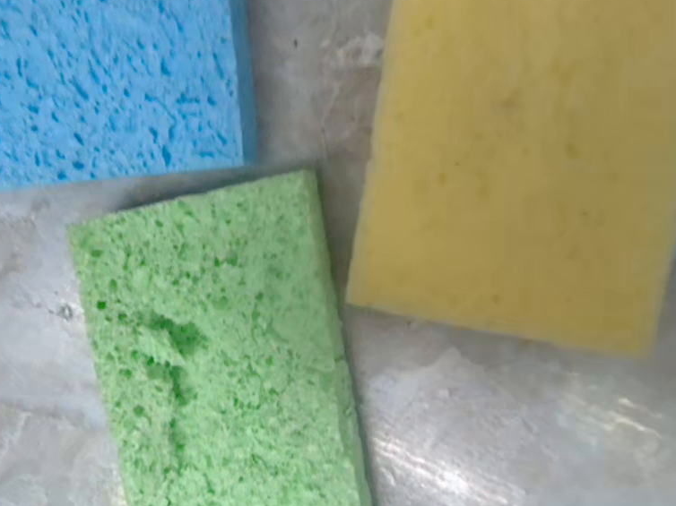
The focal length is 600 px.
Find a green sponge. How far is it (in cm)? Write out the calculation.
Location: (212, 321)
Edge pixels: (113, 431), (351, 389)
Size in pixels = √((351 - 113)² + (431 - 389)²) = 242 px
True size ≈ 7.4 cm
Distance = focal length · true size / size in pixels = 600 · 7.4 / 242 = 18.3 cm
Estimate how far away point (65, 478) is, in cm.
21.5
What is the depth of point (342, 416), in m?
0.167
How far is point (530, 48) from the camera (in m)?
0.138
